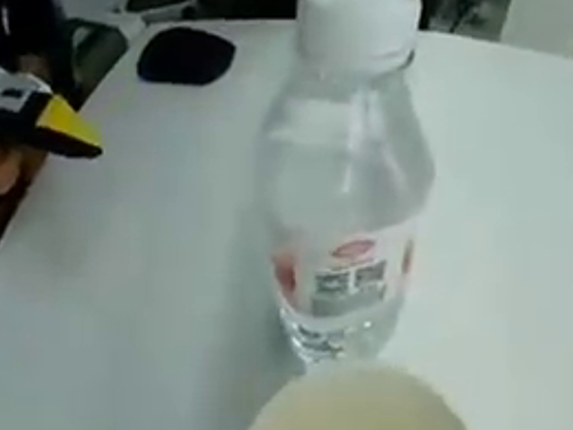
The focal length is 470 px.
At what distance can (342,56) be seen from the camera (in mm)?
119

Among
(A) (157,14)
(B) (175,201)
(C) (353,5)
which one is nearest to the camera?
(C) (353,5)

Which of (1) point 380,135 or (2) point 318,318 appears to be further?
(2) point 318,318

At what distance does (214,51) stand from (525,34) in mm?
1770

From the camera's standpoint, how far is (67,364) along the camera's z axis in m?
0.243

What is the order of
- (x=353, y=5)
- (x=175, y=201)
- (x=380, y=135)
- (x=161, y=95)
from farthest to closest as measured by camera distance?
(x=161, y=95), (x=175, y=201), (x=380, y=135), (x=353, y=5)

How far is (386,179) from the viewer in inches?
5.40

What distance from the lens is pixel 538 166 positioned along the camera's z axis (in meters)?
0.321

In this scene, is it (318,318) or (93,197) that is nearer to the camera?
(318,318)

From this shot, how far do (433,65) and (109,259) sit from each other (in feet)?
1.089

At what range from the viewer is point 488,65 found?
1.398 ft

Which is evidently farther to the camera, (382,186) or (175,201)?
(175,201)

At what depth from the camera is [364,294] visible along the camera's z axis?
165 millimetres

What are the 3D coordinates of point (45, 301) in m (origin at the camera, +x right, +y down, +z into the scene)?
(-0.162, 0.046, 0.274)

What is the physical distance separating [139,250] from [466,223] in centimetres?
21.1

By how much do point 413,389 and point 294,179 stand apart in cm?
7.4

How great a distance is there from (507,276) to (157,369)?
8.28 inches

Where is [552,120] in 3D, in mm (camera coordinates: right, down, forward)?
(227, -92, 362)

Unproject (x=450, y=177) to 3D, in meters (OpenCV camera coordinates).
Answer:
(0.114, -0.028, 0.315)

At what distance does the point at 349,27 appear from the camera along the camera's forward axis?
0.114 metres

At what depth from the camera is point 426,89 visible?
394 mm

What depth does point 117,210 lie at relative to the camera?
12.53 inches

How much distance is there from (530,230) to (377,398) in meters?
0.201
